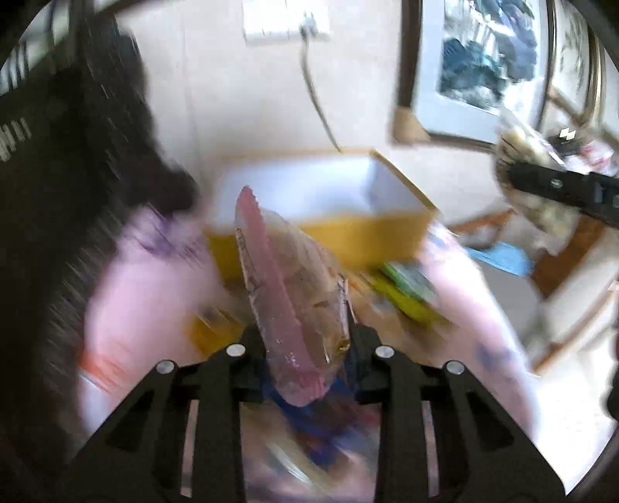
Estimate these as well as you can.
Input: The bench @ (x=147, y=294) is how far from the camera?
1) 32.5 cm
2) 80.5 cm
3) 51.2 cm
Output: 1)
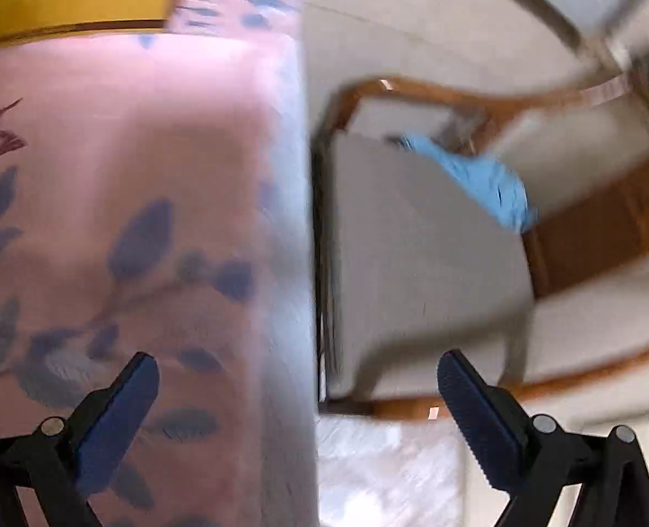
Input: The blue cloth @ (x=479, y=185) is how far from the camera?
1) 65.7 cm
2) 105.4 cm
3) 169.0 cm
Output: 1)
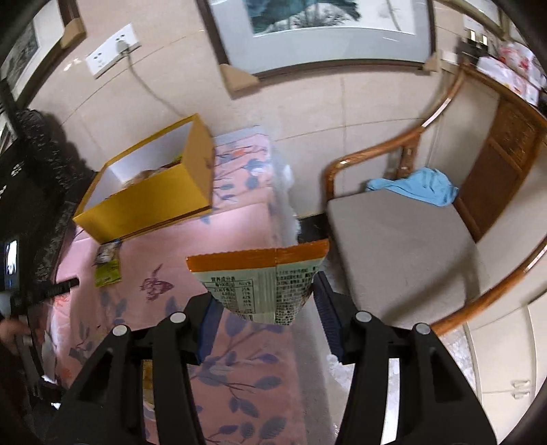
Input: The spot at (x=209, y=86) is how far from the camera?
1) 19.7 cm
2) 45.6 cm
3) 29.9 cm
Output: 2)
